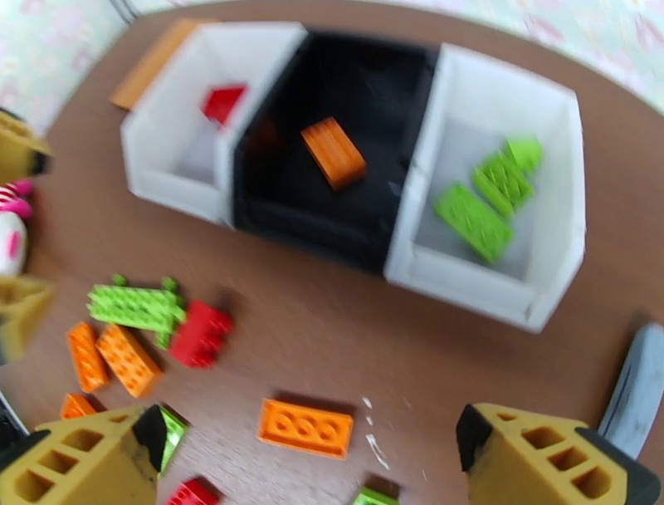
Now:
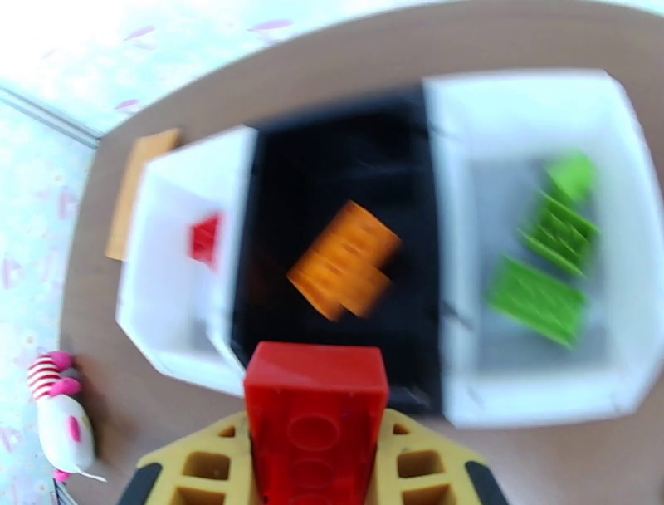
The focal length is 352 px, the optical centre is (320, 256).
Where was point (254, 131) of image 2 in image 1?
[305, 32]
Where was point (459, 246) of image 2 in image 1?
[432, 134]
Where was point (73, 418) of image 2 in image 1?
[16, 235]
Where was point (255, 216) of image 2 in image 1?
[288, 79]
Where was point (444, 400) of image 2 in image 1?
[388, 247]
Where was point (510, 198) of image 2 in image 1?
[471, 152]
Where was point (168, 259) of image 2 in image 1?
[184, 104]
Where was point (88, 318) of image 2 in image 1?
[65, 153]
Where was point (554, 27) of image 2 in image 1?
[555, 70]
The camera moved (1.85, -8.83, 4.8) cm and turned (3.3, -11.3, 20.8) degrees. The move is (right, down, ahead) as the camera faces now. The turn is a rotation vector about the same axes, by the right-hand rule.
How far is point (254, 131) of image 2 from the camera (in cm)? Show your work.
Match in image 1: (305, 32)
Lens distortion: too large to triangulate
Estimated depth ≈ 21.6 cm
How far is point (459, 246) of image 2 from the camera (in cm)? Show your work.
Match in image 1: (432, 134)
Lens distortion: too large to triangulate
Estimated depth ≈ 14.3 cm
